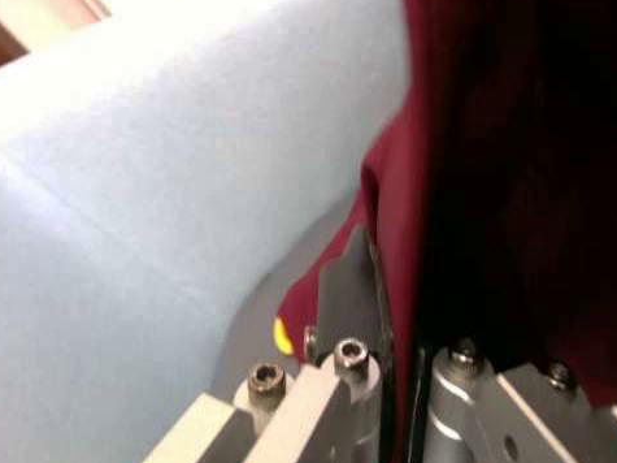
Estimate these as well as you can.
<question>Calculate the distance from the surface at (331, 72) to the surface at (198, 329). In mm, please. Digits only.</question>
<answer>303</answer>
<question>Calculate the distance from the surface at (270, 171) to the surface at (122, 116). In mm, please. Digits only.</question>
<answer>157</answer>
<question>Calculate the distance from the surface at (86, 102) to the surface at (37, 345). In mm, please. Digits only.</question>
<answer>187</answer>
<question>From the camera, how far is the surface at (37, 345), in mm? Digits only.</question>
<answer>418</answer>
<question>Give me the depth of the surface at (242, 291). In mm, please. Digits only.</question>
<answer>567</answer>
